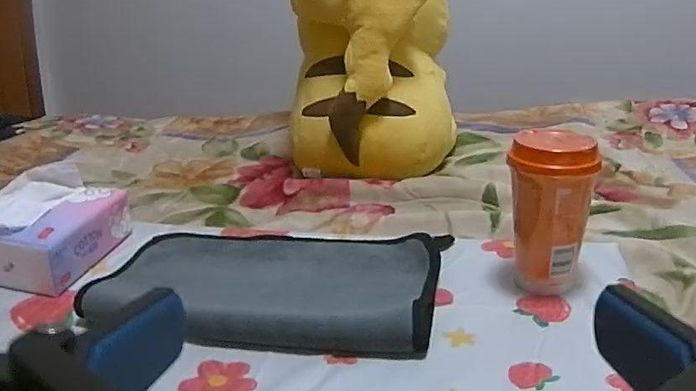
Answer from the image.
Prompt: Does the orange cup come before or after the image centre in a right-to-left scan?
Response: Before.

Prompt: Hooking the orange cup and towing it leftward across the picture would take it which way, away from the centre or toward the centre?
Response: Toward the centre.

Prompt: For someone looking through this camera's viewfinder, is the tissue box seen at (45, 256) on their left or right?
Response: Left.

